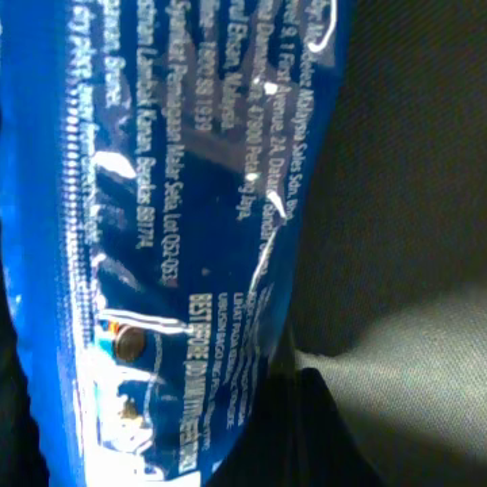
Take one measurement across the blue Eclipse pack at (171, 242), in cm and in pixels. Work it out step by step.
True span ≈ 4.7 cm
Opposite edges: (3, 242), (295, 242)
Span in pixels = 295 - 3 = 292 px
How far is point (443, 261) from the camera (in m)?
0.091
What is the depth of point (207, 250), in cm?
6.8
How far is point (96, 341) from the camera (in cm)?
7.1
